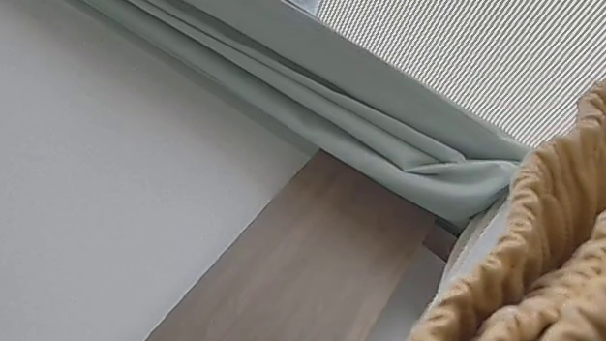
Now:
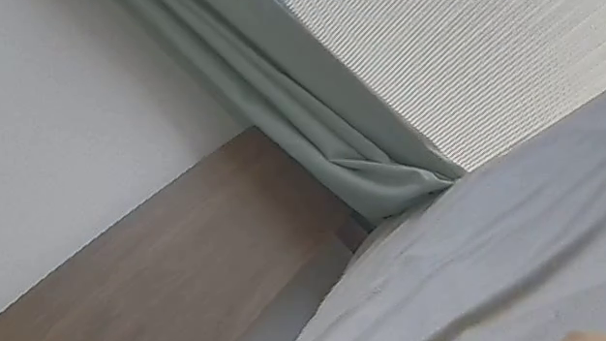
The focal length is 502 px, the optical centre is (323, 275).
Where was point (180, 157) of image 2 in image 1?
[254, 196]
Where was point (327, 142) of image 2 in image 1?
[398, 153]
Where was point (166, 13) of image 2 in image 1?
[210, 58]
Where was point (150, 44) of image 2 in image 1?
[200, 92]
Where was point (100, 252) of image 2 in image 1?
[193, 307]
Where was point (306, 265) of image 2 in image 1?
[401, 282]
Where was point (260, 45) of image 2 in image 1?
[311, 69]
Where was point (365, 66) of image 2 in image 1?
[420, 68]
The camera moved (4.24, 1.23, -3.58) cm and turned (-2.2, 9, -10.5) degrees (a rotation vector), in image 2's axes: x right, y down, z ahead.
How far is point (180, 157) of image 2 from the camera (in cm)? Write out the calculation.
In image 1: (254, 196)
Lens distortion: small
With the camera's turn undone = (254, 196) rotated by (2.2, -9, 10.5) degrees = (189, 154)
Parallax in x = 189 - 180 = 9 px, too small to triangulate
Depth by eye ~ 129.5 cm
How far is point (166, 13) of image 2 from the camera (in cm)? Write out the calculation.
In image 1: (210, 58)
Lens distortion: too large to triangulate
Depth by eye ~ 126.8 cm
